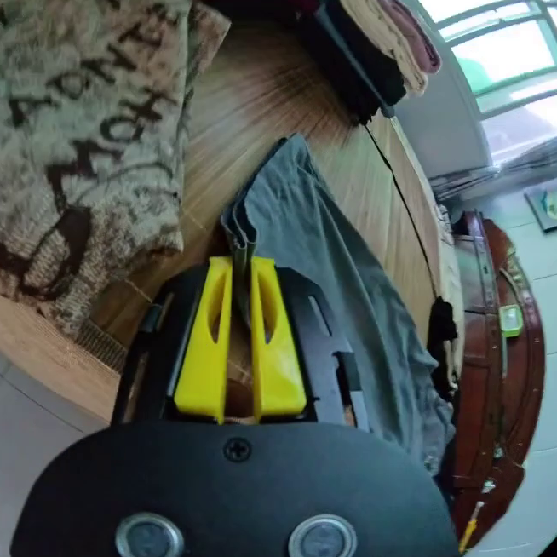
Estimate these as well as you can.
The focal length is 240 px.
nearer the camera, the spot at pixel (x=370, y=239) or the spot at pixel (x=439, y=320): the spot at pixel (x=370, y=239)
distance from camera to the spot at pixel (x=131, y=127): 103 mm
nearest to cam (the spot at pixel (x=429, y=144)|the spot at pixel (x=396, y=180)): the spot at pixel (x=396, y=180)
